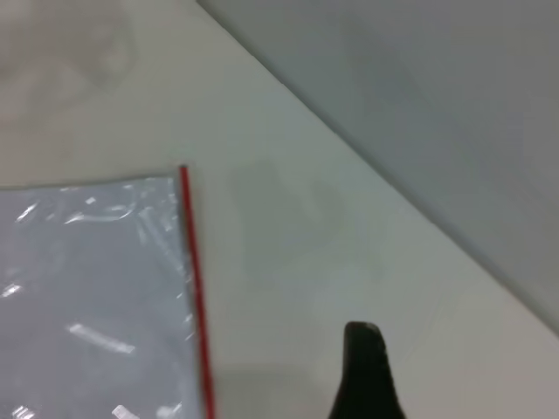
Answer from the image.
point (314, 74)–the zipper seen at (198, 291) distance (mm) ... 303
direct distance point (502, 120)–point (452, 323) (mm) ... 270
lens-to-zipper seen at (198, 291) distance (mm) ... 617
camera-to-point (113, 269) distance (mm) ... 608
